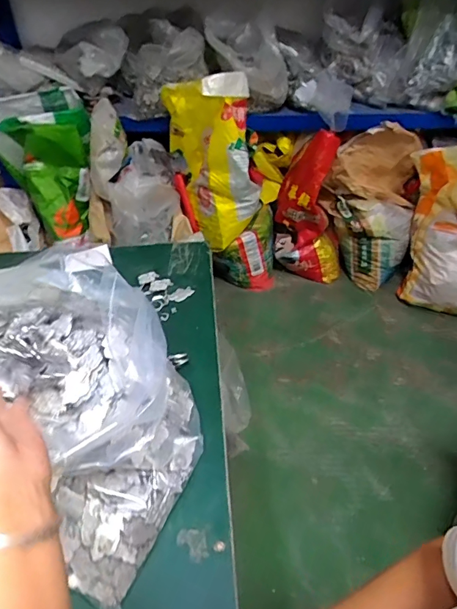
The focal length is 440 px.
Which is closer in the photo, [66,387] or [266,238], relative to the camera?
[66,387]

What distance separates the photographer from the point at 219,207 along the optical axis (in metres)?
1.546

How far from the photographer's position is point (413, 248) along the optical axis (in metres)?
1.698

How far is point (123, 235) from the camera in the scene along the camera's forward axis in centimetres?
151.1

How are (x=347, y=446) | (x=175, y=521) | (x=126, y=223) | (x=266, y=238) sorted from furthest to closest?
(x=266, y=238)
(x=126, y=223)
(x=347, y=446)
(x=175, y=521)

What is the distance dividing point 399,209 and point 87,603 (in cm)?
164.6

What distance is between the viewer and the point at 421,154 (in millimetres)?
1681

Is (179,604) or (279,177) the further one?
(279,177)

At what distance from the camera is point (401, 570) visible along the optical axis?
0.387 metres

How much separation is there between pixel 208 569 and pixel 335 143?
55.13 inches

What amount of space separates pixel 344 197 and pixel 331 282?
1.146 ft

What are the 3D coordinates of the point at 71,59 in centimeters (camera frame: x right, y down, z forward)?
(-55.6, -87.1, 155.1)

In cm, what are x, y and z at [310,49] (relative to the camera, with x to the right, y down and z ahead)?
(30.0, -93.8, 160.7)

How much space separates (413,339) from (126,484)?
1.328 metres

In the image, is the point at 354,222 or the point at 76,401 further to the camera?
the point at 354,222

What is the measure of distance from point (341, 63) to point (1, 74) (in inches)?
46.52

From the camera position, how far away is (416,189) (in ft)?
6.020

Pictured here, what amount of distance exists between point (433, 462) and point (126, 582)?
3.598 feet

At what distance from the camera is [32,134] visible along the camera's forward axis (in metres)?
1.396

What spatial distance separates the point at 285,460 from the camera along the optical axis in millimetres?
1237

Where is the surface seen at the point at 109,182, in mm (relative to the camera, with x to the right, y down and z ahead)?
(-387, -395, 1414)

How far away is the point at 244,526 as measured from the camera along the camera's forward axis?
3.515 feet

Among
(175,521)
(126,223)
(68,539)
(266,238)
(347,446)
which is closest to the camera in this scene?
(68,539)
